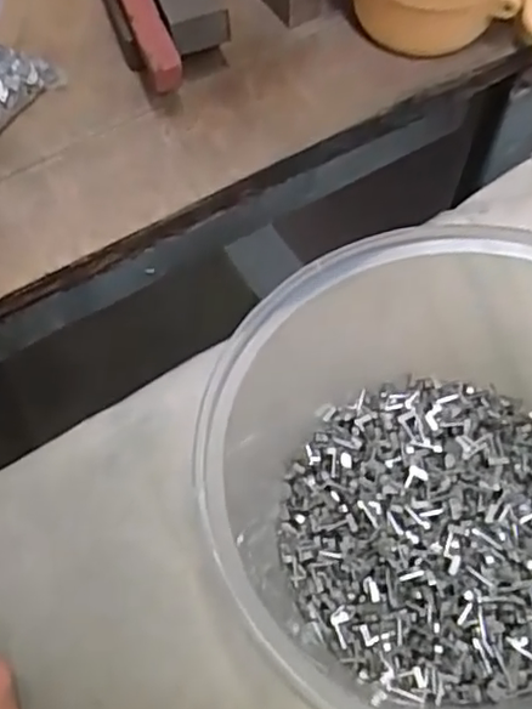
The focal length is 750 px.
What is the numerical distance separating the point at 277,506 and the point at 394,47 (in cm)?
19.5

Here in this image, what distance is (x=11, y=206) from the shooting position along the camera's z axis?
0.285m

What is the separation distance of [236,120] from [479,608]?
20.4 centimetres

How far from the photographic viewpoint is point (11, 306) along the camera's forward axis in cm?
27.2

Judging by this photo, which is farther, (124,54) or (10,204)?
(124,54)

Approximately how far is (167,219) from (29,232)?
0.170 ft

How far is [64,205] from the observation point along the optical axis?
0.941 ft

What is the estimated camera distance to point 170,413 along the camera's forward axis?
27.4cm

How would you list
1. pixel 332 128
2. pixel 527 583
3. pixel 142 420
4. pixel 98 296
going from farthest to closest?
1. pixel 98 296
2. pixel 332 128
3. pixel 142 420
4. pixel 527 583

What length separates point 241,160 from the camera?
29.4 cm

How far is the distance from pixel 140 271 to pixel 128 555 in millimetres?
139

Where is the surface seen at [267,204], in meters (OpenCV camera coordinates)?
(0.001, -0.067, 0.338)

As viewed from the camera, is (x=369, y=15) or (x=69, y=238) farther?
(x=369, y=15)

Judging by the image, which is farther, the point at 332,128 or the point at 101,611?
the point at 332,128

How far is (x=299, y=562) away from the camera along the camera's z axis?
239mm

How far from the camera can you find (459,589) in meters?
0.224

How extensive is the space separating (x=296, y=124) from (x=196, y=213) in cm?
5.5

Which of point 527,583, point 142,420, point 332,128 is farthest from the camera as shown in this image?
point 332,128

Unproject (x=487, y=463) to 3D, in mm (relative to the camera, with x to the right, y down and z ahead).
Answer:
(69, 34, 235)

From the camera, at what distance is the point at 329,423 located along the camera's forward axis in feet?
0.840

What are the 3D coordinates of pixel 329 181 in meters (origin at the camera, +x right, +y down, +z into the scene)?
(0.029, -0.079, 0.346)

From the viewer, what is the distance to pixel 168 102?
309 millimetres

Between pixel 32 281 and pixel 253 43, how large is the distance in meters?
0.147
